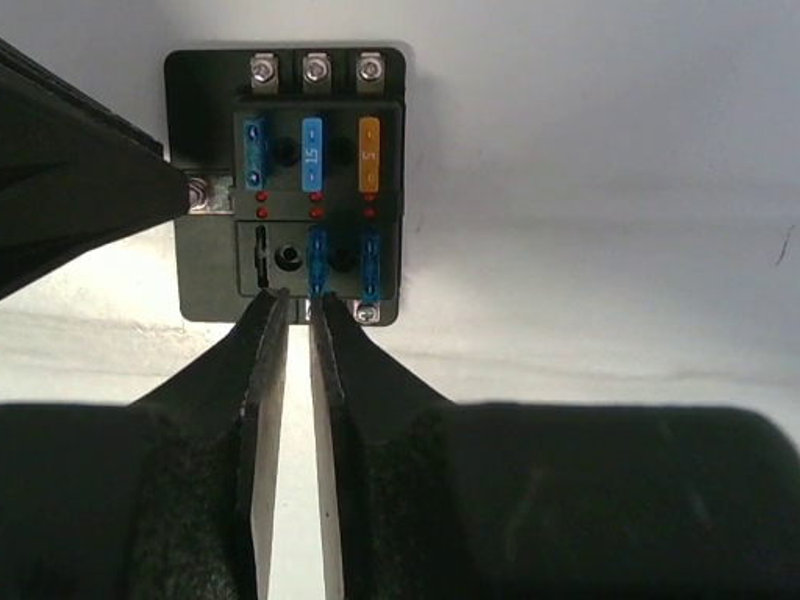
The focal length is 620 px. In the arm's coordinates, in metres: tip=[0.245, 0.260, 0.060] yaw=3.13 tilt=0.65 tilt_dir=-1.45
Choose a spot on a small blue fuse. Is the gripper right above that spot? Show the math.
Small blue fuse: pixel (316, 233)
Going straight down, the gripper lands at: (299, 271)
Gap right in the picture ≈ 0.005 m
Gap up in the picture ≈ 0.011 m
Picture right, in the arm's axes = (cos(yaw), sin(yaw)) = (cos(3.13), sin(3.13)) = (-1.000, 0.012)
Picture up, in the arm's axes = (-sin(yaw), cos(yaw)) = (-0.012, -1.000)
Move = gap right × picture right + gap up × picture up = 0.005 × (-1.000, 0.012) + 0.011 × (-0.012, -1.000) = (-0.005, -0.011) m
New position = tip + move = (0.245, 0.260) + (-0.005, -0.011) = (0.240, 0.249) m
Length of the move = √((-0.005)² + (-0.011)²) = 0.012 m
Lined up (within 0.02 m)? 0.012 < 0.02, so yes
